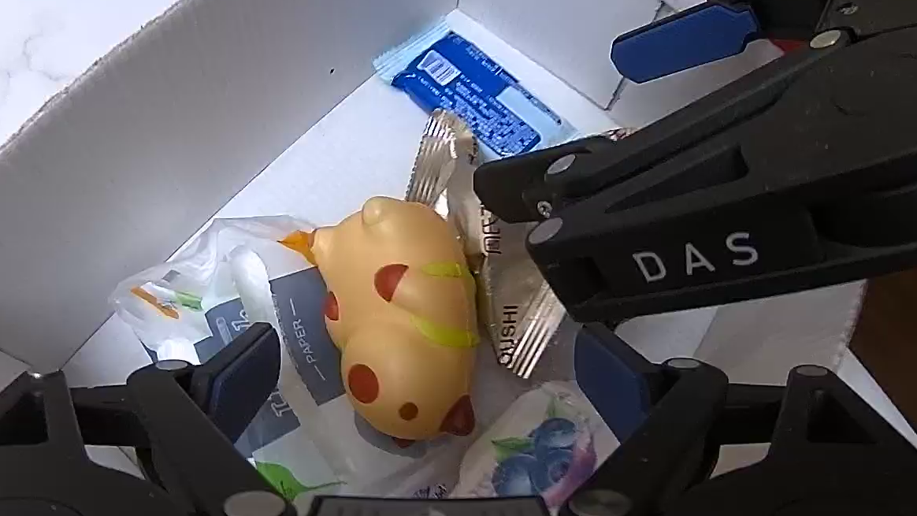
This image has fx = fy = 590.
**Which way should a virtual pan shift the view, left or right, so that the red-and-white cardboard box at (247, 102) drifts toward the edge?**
Right.

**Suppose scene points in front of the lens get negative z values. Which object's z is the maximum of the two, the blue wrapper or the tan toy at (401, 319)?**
The tan toy.

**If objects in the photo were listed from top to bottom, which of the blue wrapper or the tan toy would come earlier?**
The blue wrapper.

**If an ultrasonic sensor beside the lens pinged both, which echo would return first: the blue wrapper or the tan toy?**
The tan toy.

